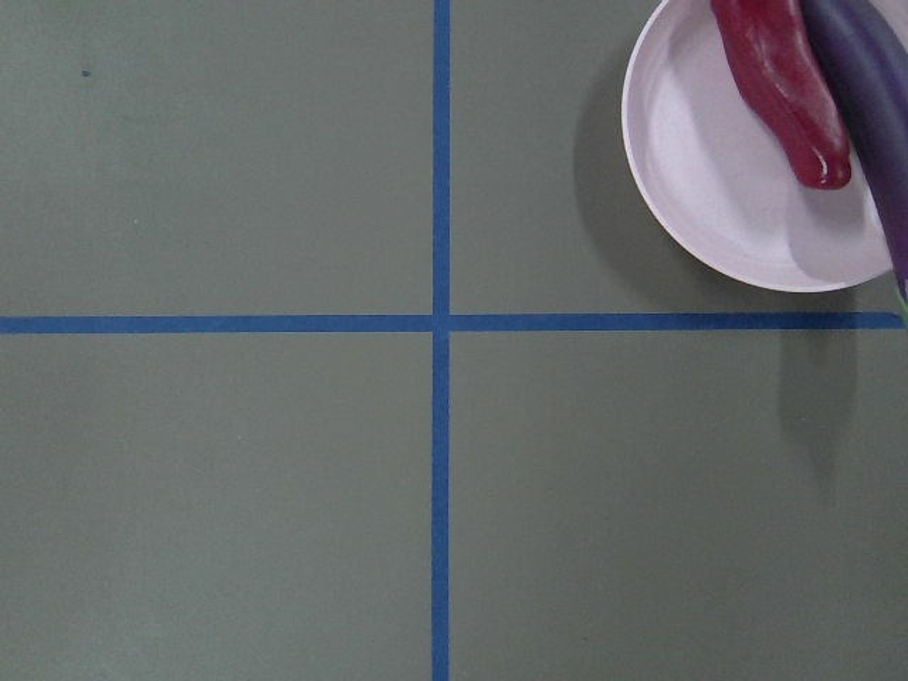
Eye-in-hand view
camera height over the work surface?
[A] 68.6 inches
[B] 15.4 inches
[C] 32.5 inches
[B] 15.4 inches
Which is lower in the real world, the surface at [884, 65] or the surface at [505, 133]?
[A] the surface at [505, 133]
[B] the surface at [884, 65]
[A] the surface at [505, 133]
